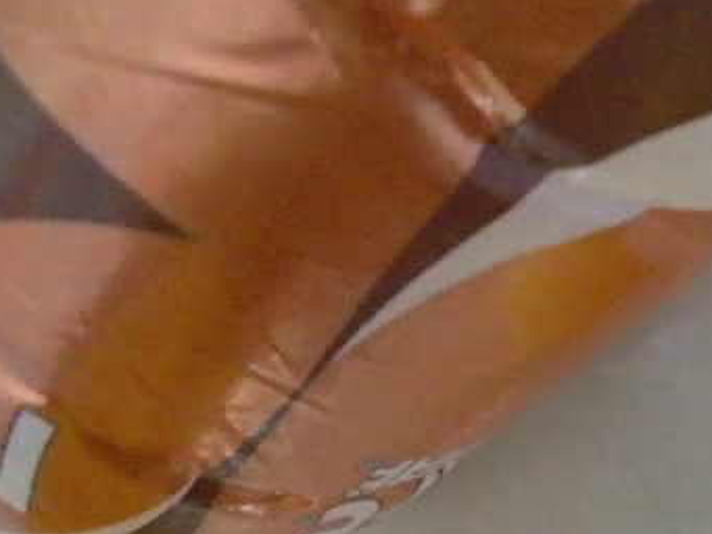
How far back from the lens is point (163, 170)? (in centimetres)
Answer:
5.7
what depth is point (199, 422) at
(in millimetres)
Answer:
63
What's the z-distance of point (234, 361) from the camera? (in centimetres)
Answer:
6.1
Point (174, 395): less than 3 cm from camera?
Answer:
No.
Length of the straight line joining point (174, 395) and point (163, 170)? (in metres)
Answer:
0.017
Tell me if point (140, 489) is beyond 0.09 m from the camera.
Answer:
No.
